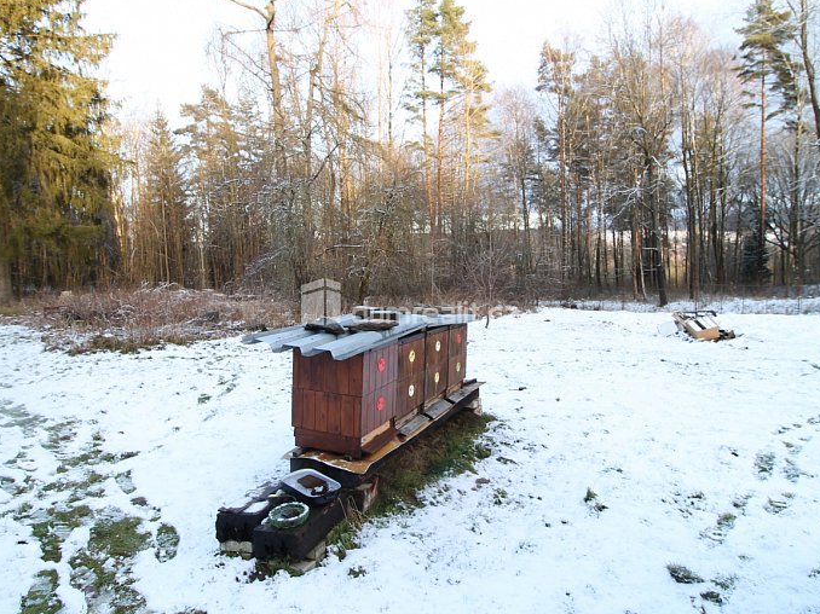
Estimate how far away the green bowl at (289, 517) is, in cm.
267.2
